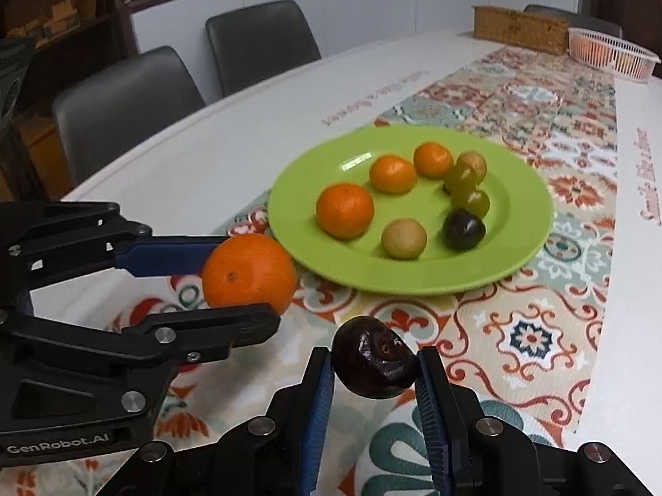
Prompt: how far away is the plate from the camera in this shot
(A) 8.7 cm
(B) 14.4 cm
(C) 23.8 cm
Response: (C)

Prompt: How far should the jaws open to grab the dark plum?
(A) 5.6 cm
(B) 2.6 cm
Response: (B)

